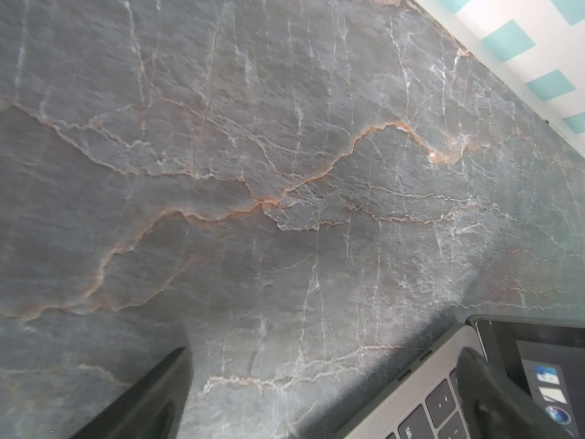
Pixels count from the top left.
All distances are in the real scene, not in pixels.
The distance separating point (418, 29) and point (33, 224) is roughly 18 cm.
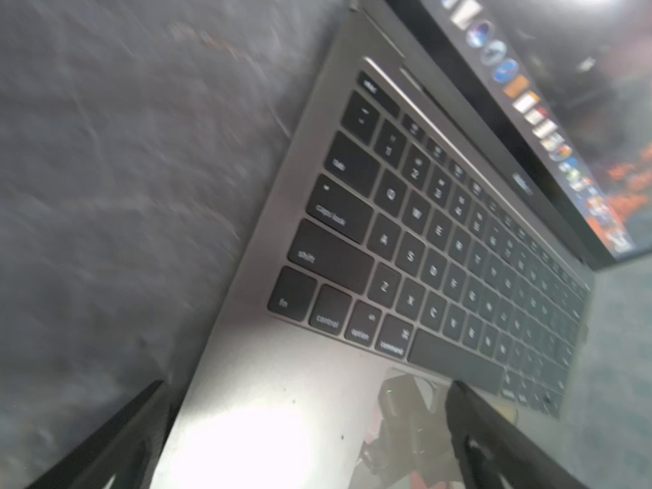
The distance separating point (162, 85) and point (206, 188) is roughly 3 cm.
